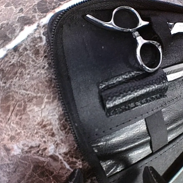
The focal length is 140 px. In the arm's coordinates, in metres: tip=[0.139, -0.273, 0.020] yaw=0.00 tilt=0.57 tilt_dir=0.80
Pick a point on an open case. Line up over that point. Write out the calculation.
Open case: pixel (60, 81)
Where the gripper would land: (112, 172)
Error right in the image ≈ -0.032 m
Error up in the image ≈ 0.064 m
Image right, in the arm's axes = (cos(yaw), sin(yaw)) = (cos(0.00), sin(0.00)) = (1.000, 0.000)
Image up, in the arm's axes = (-sin(yaw), cos(yaw)) = (0.000, 1.000)
Move = error right × image right + error up × image up = -0.032 × (1.000, 0.000) + 0.064 × (0.000, 1.000) = (-0.032, 0.064) m
Target = tip + move = (0.139, -0.273) + (-0.032, 0.064) = (0.107, -0.209) m
Distance to move = √((-0.032)² + 0.064²) = 0.072 m
Lined up before the move (within 0.02 m)? 0.072 ≥ 0.02, so no
